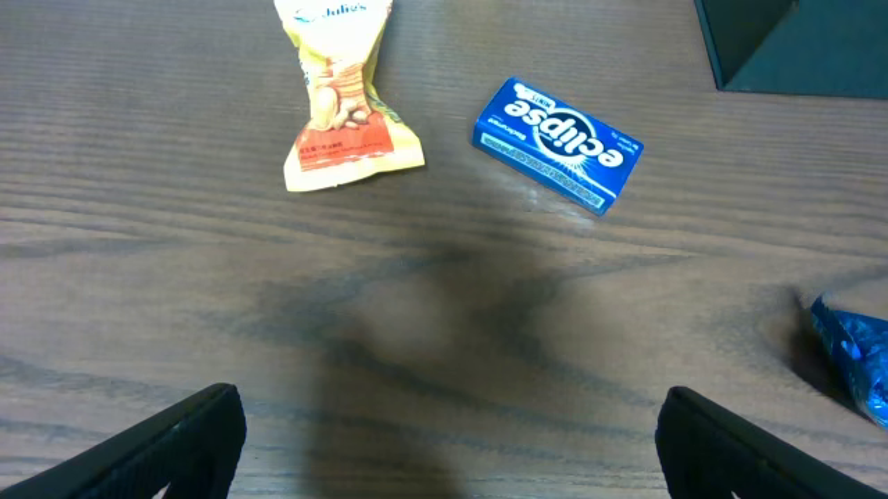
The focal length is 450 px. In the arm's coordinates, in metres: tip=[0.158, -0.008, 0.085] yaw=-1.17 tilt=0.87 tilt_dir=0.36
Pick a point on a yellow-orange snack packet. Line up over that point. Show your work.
Yellow-orange snack packet: pixel (355, 140)
Where the gripper would land: (433, 426)
Error right in the picture ~ -0.039 m
Error up in the picture ~ 0.123 m
Picture right, in the arm's axes = (cos(yaw), sin(yaw)) = (cos(-1.17), sin(-1.17)) = (0.390, -0.921)
Picture up, in the arm's axes = (-sin(yaw), cos(yaw)) = (0.921, 0.390)
Move = error right * picture right + error up * picture up = -0.039 * (0.390, -0.921) + 0.123 * (0.921, 0.390) = (0.098, 0.084) m
Goal = tip + move = (0.158, -0.008) + (0.098, 0.084) = (0.256, 0.076) m
Length of the move = sqrt(0.098**2 + 0.084**2) = 0.129 m
Lined up to begin with (within 0.02 m)? 0.129 >= 0.02, so no
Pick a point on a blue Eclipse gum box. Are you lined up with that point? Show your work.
Blue Eclipse gum box: pixel (541, 136)
Where the gripper would land: (433, 426)
Error right in the picture ~ 0.048 m
Error up in the picture ~ 0.129 m
Picture right, in the arm's axes = (cos(yaw), sin(yaw)) = (cos(-1.17), sin(-1.17)) = (0.390, -0.921)
Picture up, in the arm's axes = (-sin(yaw), cos(yaw)) = (0.921, 0.390)
Move = error right * picture right + error up * picture up = 0.048 * (0.390, -0.921) + 0.129 * (0.921, 0.390) = (0.138, 0.006) m
Goal = tip + move = (0.158, -0.008) + (0.138, 0.006) = (0.296, -0.002) m
Length of the move = sqrt(0.138**2 + 0.006**2) = 0.138 m
Lined up (within 0.02 m)? 0.138 >= 0.02, so no
